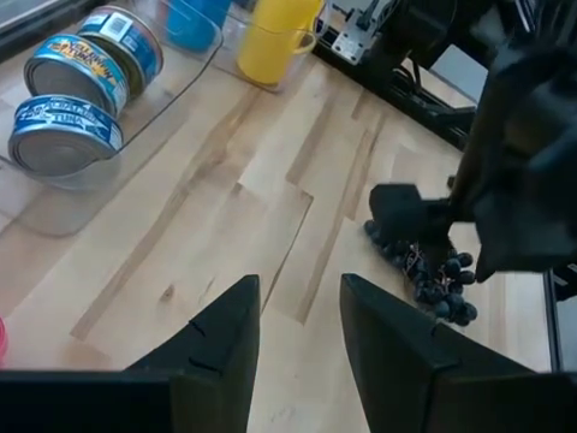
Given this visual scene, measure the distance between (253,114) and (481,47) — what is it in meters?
0.63

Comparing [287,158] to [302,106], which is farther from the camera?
[302,106]

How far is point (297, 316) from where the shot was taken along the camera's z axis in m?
0.38

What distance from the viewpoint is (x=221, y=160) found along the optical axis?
445 mm

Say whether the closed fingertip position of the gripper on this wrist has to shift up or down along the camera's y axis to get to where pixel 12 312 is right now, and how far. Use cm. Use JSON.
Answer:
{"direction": "down", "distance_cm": 5.2}

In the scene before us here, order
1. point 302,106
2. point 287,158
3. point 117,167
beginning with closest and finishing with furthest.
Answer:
point 117,167, point 287,158, point 302,106

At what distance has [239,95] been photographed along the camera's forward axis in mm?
516

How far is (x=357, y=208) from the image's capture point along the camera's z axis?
49.9 cm

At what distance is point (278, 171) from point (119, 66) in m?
0.20

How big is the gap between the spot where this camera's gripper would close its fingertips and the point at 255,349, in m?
0.02

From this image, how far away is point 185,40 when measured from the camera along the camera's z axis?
504 mm

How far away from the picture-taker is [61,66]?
1.039ft

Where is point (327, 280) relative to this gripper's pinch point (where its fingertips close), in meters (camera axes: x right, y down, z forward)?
(0.037, 0.049, 0.310)

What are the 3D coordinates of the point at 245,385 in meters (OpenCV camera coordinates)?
(-0.009, 0.034, 0.078)

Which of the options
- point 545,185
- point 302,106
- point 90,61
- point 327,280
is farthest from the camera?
point 302,106

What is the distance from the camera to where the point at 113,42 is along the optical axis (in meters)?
0.35

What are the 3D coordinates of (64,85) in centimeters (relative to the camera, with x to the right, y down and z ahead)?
(-19.9, -11.5, 33.3)

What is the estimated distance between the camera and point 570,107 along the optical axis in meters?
0.22

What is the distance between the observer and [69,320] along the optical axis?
0.29 m

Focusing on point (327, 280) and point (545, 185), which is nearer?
point (545, 185)

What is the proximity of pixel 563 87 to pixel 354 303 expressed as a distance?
22.2 cm

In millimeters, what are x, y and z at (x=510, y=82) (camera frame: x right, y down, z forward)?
(144, -87, 260)

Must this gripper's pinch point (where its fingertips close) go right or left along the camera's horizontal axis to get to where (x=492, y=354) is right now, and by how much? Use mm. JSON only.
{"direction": "right", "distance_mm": 30}

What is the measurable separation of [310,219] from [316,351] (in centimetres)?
15.1

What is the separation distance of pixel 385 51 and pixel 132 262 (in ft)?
1.63

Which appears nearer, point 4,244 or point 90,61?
point 4,244

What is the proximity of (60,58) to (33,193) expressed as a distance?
0.390 ft
